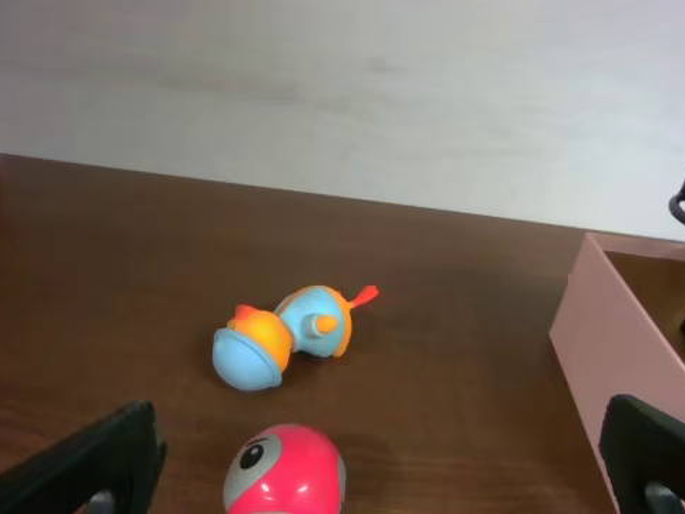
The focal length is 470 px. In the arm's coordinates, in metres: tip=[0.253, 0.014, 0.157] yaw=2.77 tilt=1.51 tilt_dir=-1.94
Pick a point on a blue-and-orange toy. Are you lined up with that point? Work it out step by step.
Blue-and-orange toy: at (307, 327)
Spot straight below the gripper: below the image
Offset right in the image ~ -0.041 m
Offset up in the image ~ 0.196 m
Image right, in the arm's axes = (cos(yaw), sin(yaw)) = (cos(2.77), sin(2.77)) = (-0.932, 0.363)
Image up, in the arm's axes = (-sin(yaw), cos(yaw)) = (-0.363, -0.932)
Move = offset right * image right + offset up * image up = -0.041 * (-0.932, 0.363) + 0.196 * (-0.363, -0.932) = (-0.033, -0.198) m
Goal = tip + move = (0.253, 0.014) + (-0.033, -0.198) = (0.220, -0.184) m
Length of the move = sqrt((-0.033)**2 + (-0.198)**2) = 0.201 m
Lined up (within 0.02 m)? 0.201 >= 0.02, so no
